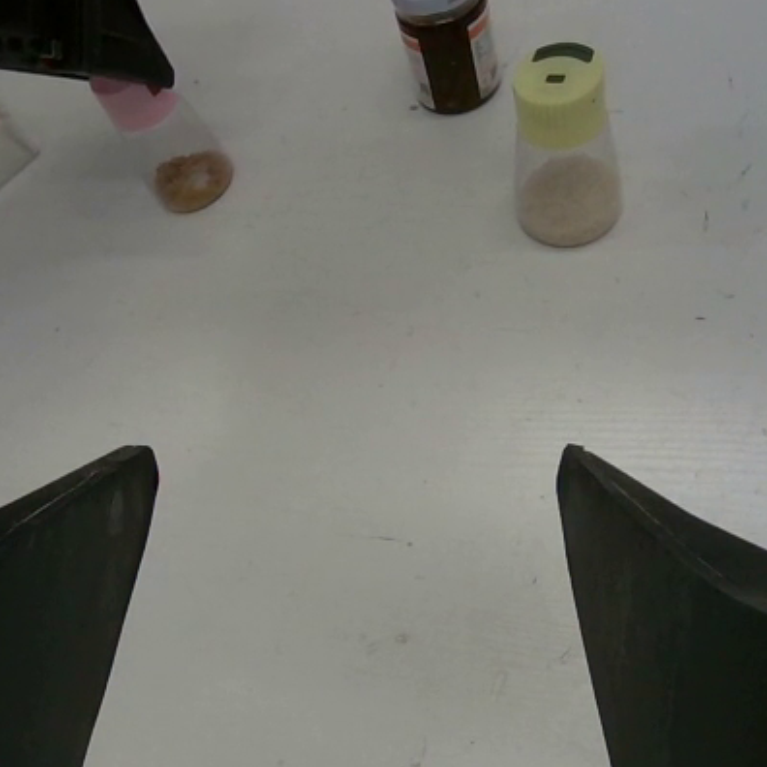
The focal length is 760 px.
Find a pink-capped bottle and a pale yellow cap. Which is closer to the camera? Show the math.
Pink-capped bottle: at (188, 173), depth ≈ 54.0 cm
Pale yellow cap: at (560, 82), depth ≈ 38.3 cm
Depths: 38.3 < 54.0
Closer: pale yellow cap
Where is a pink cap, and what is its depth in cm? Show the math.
Position in the image: (138, 109)
Edge pixels: (99, 102), (170, 115)
Size in the image = √((170 - 99)² + (115 - 102)²) = 72 px
Actual size ≈ 4.4 cm
Depth = focal length × actual size / size in the image = 760 × 4.4 / 72 = 46.4 cm
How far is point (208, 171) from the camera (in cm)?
55.0
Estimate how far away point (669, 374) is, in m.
0.41
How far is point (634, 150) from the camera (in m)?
0.49
